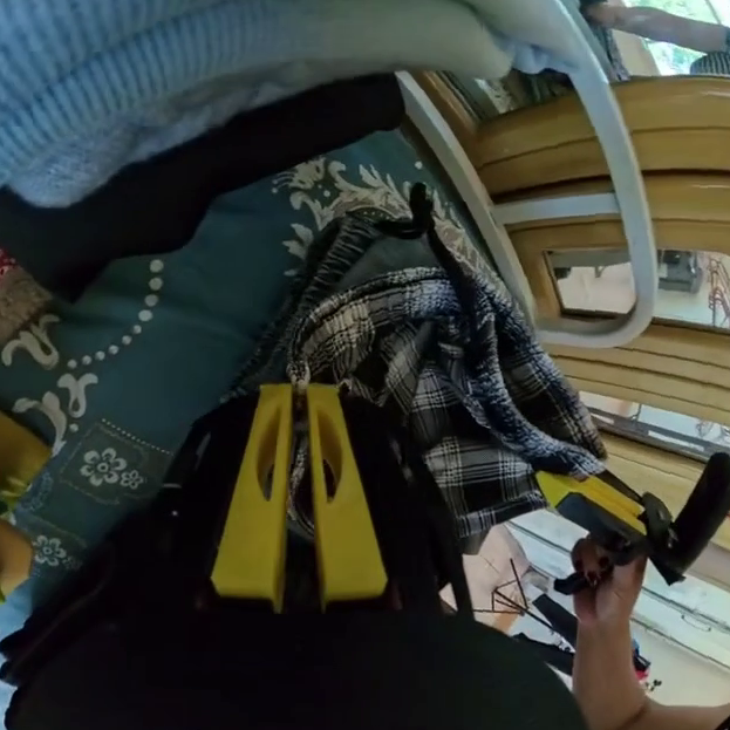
From this vantage point, how far off is the spot at pixel (473, 238)?
a. 602 mm
b. 362 mm
-> a
Quick sanity check: the spot at pixel (264, 301) more than 200 mm out from the camera?
a. No
b. Yes
-> b
What is the distance between the camera and the spot at pixel (527, 159)?
a. 1815 mm
b. 525 mm
c. 976 mm
d. 282 mm
-> b
